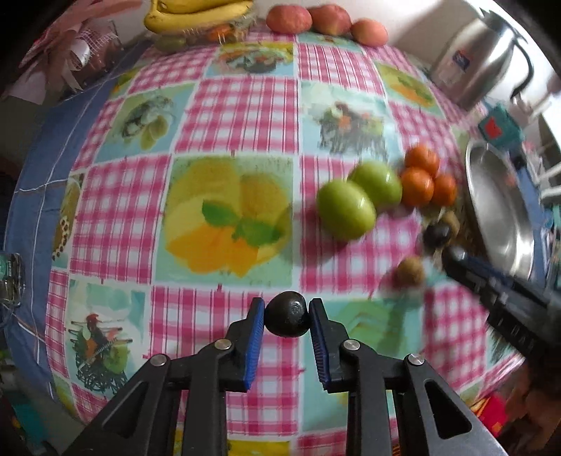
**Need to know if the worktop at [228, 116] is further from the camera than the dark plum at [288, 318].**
yes

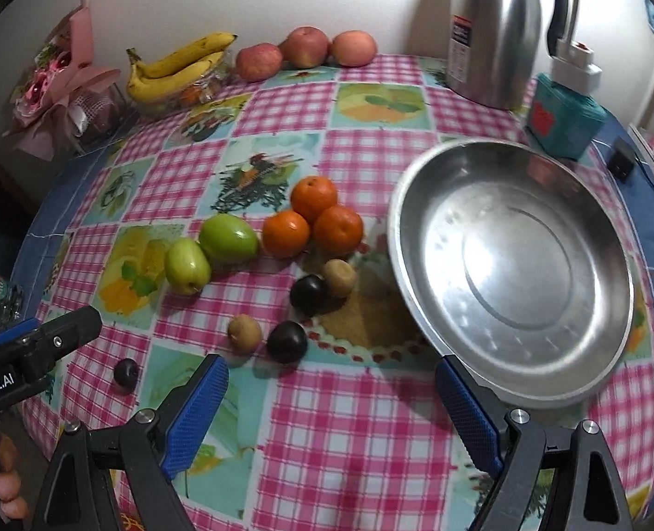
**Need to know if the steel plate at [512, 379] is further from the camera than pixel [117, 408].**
no

